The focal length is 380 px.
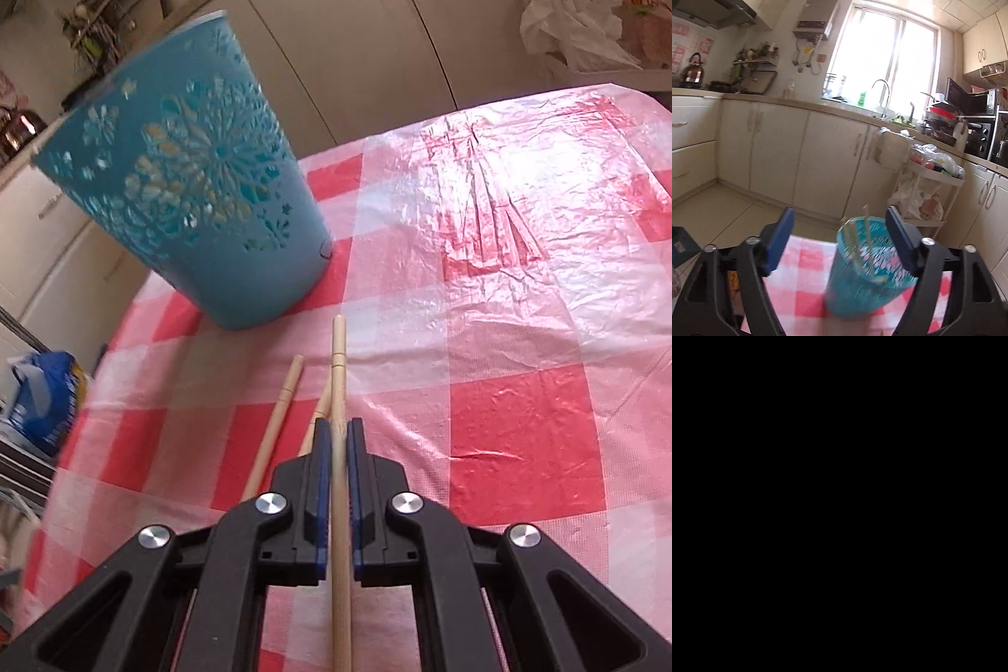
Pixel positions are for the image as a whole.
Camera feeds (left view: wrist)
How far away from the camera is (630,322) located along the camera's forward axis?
118 mm

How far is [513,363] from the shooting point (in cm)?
13.7

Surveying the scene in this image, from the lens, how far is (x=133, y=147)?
0.123m

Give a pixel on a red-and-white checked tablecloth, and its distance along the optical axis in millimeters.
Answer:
(581, 358), 122 millimeters

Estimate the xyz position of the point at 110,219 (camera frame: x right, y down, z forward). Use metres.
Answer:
(-0.110, -0.057, 0.152)

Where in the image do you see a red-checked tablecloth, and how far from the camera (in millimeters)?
(581, 322), 130 millimeters

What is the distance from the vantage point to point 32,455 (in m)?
0.515

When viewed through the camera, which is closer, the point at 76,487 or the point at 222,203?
the point at 222,203

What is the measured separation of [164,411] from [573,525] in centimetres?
22.3

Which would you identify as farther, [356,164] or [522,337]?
[356,164]

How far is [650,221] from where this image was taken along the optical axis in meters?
0.135

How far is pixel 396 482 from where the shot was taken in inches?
3.56

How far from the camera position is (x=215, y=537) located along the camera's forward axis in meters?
0.067

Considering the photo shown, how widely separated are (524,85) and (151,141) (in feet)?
3.004

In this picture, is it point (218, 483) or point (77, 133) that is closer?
point (77, 133)

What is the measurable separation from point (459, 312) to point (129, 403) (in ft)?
0.746

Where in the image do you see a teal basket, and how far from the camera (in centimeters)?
(191, 188), 14.8 centimeters

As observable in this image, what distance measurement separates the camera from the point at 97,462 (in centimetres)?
21.9

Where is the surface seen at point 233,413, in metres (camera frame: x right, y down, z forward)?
(-0.054, 0.040, 0.190)

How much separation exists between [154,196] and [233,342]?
0.347ft
